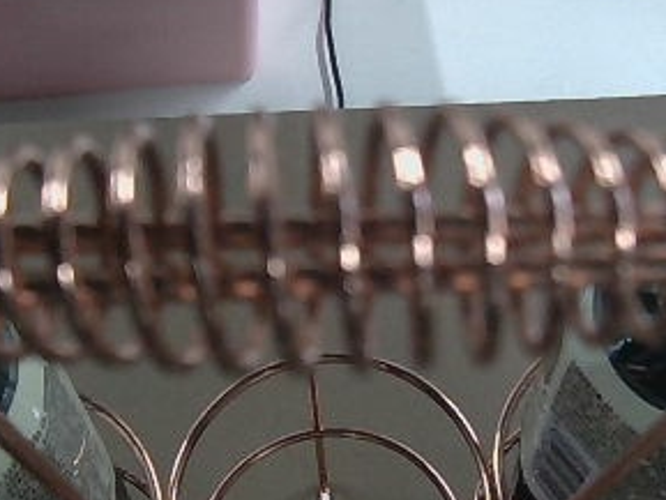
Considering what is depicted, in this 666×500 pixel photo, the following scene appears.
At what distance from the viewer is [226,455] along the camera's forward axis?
407 millimetres

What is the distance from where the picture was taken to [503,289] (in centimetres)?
8.7

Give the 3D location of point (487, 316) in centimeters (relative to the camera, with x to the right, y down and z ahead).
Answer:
(1.3, 0.6, 9.1)

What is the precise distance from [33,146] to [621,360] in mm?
324

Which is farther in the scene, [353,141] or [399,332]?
[353,141]

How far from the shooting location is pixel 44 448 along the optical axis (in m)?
0.235

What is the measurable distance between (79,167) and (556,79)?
0.577 m

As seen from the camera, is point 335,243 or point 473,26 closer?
point 335,243

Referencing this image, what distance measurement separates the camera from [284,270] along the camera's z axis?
8.4cm

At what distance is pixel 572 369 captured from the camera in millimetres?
245

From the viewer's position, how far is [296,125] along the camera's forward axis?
48.9 cm

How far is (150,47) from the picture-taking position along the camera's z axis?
0.591m

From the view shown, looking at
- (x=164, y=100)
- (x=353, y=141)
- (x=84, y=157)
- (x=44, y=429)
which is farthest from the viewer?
(x=164, y=100)

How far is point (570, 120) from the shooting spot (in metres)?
0.486

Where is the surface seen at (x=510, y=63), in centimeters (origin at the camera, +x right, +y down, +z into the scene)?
(10.6, -11.1, 63.9)

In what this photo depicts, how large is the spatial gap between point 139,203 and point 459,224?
2.6 centimetres

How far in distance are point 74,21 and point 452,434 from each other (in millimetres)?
304

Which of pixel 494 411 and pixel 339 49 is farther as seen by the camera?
pixel 339 49

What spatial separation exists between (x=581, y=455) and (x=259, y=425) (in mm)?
181

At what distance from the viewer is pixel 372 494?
1.308 feet

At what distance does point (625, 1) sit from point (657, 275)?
0.620 m

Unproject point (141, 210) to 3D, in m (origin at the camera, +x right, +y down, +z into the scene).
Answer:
(-0.015, -0.003, 0.087)

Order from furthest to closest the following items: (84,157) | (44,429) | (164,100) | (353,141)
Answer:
(164,100)
(353,141)
(44,429)
(84,157)
